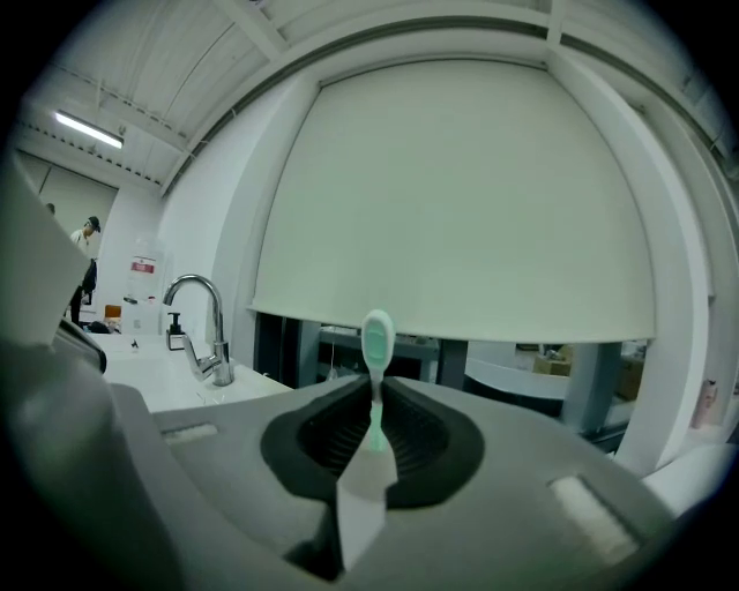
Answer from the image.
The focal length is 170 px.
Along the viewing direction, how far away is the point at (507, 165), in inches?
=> Around 15.4in
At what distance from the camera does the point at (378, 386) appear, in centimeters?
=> Around 10.0cm
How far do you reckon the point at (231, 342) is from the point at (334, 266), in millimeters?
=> Around 530mm
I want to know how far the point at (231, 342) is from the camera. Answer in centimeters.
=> Around 57.8cm
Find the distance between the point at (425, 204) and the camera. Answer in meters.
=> Around 0.465m
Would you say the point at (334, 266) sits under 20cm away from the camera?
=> No
